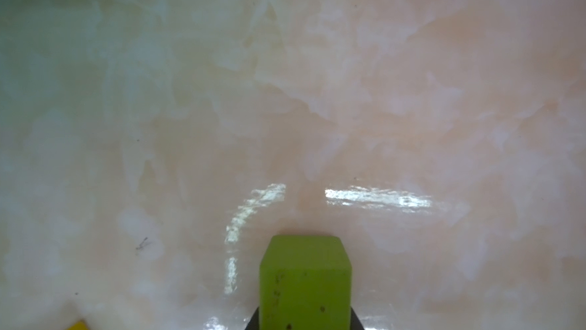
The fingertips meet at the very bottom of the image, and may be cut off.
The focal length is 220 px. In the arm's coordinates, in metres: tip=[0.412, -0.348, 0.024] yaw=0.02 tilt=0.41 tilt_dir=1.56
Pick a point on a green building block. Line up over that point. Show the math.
Green building block: pixel (305, 298)
Going straight down, the gripper lands at: (305, 315)
Gap right in the picture ~ 0.000 m
Gap up in the picture ~ 0.020 m
Picture right, in the arm's axes = (cos(yaw), sin(yaw)) = (cos(0.02), sin(0.02)) = (1.000, 0.020)
Picture up, in the arm's axes = (-sin(yaw), cos(yaw)) = (-0.020, 1.000)
Move = gap right * picture right + gap up * picture up = 0.000 * (1.000, 0.020) + 0.020 * (-0.020, 1.000) = (0.000, 0.020) m
Goal = tip + move = (0.412, -0.348) + (0.000, 0.020) = (0.412, -0.328) m
Length of the move = sqrt(0.000**2 + 0.020**2) = 0.02000 m
Already lined up (within 0.02 m)? 0.02000 >= 0.02, so no
